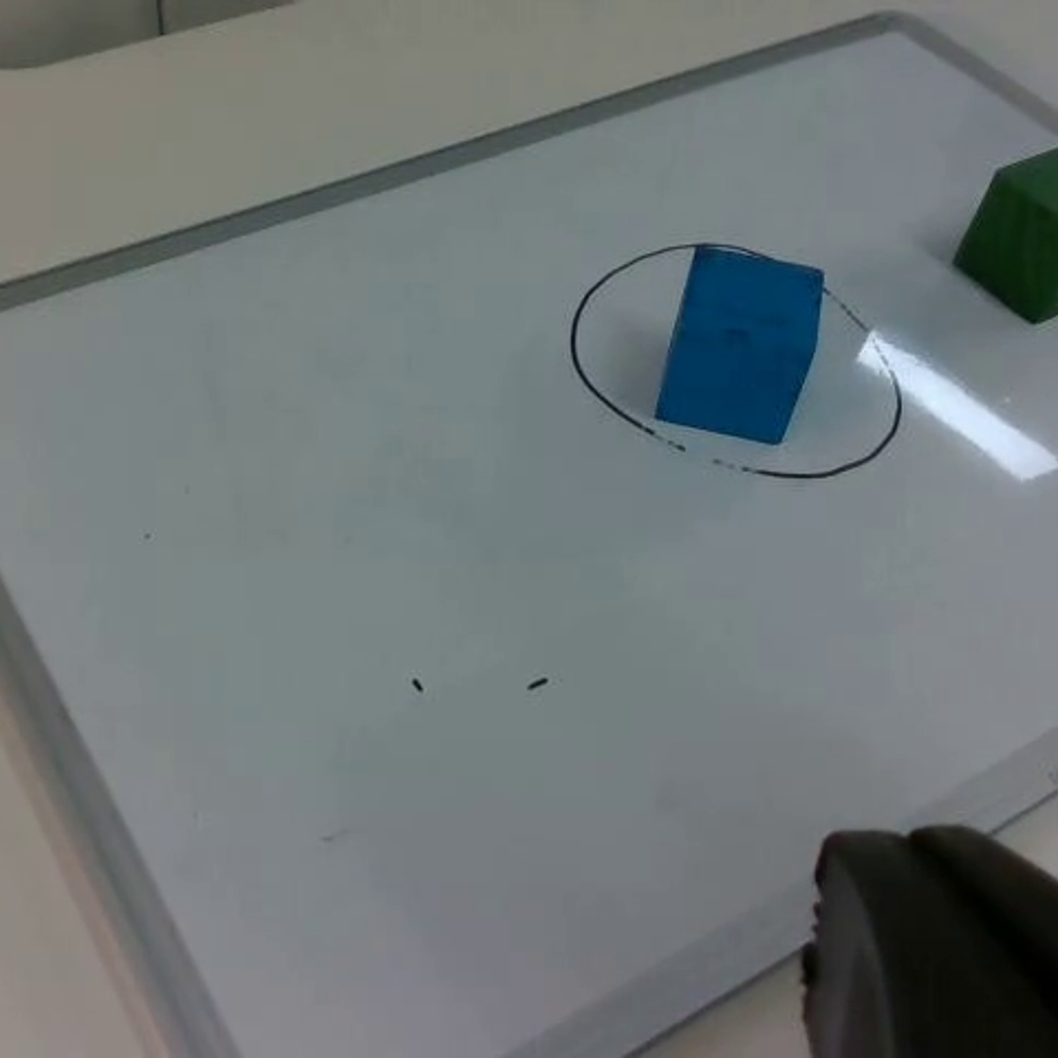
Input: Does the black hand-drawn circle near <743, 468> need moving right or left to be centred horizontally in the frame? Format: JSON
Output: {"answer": "left"}
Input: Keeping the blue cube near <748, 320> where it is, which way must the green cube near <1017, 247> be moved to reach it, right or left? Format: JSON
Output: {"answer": "left"}
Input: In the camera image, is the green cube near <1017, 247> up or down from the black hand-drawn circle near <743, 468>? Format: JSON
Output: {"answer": "up"}
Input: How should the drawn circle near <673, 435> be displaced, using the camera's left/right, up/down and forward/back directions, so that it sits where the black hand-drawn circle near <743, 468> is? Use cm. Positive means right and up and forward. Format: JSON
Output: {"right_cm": 2.5, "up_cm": -1.4, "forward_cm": -1.1}
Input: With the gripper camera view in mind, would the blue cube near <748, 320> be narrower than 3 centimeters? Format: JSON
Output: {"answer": false}
